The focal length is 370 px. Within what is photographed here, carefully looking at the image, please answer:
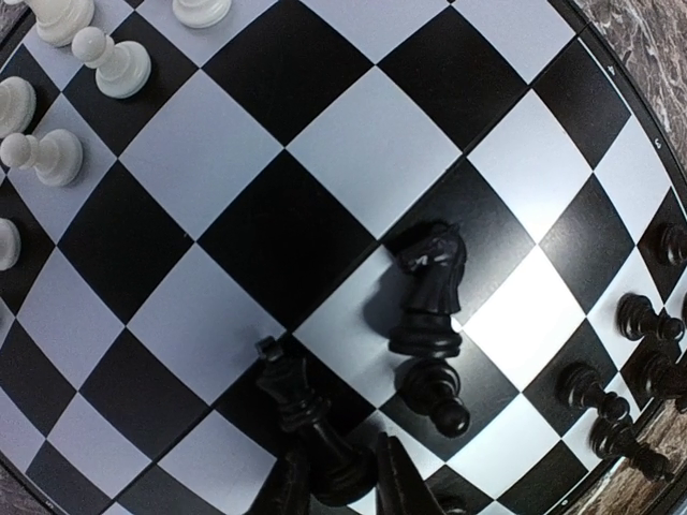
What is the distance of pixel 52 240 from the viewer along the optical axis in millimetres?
84

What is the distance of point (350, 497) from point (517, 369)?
59 mm

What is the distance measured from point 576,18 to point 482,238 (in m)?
0.09

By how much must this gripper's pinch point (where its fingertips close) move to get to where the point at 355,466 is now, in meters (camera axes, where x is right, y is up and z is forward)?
(0.003, 0.004, -0.013)

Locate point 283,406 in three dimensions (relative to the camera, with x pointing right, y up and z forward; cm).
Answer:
(-1.2, -3.4, 8.1)

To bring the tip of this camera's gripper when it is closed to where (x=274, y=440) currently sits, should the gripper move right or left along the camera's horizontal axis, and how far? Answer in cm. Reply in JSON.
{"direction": "left", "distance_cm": 1.9}

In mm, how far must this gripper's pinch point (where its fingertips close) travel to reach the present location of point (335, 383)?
22

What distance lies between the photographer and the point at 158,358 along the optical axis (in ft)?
0.29

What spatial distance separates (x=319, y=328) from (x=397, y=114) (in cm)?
5.7

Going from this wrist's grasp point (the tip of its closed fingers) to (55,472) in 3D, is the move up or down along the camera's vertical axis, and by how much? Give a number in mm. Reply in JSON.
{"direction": "down", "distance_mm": 25}

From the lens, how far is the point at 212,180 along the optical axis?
0.279 feet

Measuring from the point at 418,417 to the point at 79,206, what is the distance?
110mm

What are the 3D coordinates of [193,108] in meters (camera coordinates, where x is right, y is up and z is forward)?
(-0.035, 0.037, 0.082)

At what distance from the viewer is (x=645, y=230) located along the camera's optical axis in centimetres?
9.4

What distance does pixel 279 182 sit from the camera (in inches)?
3.39

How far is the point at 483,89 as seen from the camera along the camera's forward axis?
0.09 meters

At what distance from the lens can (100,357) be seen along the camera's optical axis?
0.09m

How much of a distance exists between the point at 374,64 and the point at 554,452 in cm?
13.6

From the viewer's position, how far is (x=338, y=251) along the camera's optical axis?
0.09 metres

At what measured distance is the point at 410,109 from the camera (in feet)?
0.28

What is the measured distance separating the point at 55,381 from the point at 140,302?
0.151 ft

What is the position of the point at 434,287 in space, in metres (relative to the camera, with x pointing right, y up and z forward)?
(0.022, -0.006, 0.080)
